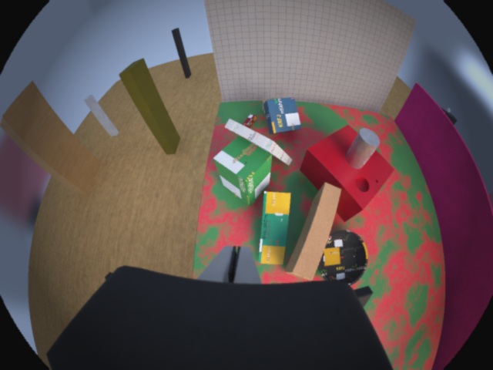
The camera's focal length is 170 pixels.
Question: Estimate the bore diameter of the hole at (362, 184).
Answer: approximately 0.033 meters

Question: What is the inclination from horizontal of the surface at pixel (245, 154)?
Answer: approximately 0°

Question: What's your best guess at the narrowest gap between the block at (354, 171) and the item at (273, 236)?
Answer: approximately 0.081 meters

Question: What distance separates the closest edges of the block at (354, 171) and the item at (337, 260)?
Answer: approximately 0.025 meters

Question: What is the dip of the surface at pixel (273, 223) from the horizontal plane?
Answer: approximately 28°

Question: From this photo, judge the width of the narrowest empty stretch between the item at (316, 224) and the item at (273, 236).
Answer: approximately 0.008 meters

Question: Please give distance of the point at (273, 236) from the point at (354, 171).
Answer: approximately 0.193 meters

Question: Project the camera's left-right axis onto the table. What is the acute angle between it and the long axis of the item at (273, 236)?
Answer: approximately 84°

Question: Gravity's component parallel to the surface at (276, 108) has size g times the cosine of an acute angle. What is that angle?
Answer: approximately 48°

